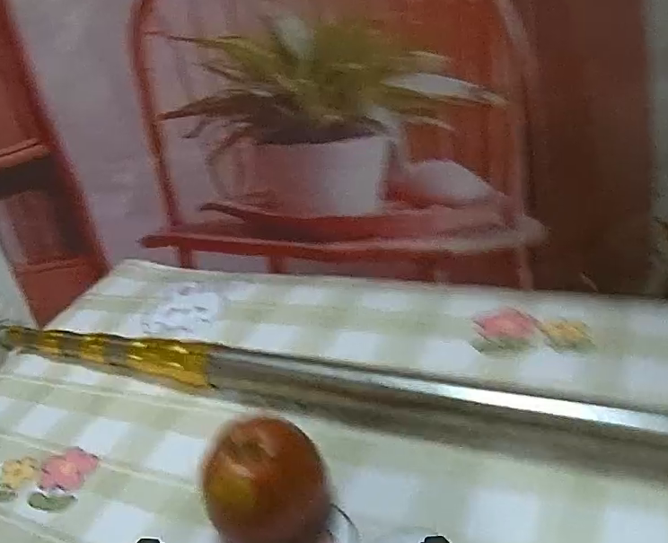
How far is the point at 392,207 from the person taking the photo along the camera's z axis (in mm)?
686

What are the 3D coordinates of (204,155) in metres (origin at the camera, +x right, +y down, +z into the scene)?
(-0.141, -0.131, 0.729)

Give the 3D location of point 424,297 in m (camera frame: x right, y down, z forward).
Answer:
(0.067, 0.018, 0.496)

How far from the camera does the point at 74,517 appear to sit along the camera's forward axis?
1.149 feet

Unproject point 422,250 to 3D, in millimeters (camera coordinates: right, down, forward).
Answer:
(92, -23, 697)

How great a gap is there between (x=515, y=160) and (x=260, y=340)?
31.0 centimetres

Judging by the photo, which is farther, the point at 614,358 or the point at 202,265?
the point at 202,265

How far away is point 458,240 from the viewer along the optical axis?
0.679 metres

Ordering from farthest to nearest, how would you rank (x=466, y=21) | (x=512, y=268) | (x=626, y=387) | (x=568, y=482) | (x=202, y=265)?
(x=202, y=265), (x=512, y=268), (x=466, y=21), (x=626, y=387), (x=568, y=482)

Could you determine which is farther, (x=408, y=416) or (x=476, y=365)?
(x=476, y=365)

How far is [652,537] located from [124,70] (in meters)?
0.665

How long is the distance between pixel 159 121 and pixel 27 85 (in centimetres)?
18.7

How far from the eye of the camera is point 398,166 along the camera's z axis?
0.663 meters

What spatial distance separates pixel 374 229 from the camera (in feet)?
2.314

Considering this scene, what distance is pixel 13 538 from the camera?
0.342m

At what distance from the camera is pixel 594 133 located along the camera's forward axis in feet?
1.899

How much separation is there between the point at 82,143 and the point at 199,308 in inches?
13.53

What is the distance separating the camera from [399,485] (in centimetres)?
33.1

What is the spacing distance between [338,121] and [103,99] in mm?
275

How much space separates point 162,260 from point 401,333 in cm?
44.9

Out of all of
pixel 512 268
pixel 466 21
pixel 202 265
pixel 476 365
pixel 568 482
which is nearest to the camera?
pixel 568 482

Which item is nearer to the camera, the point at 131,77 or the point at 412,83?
the point at 412,83

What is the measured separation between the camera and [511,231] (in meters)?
0.658
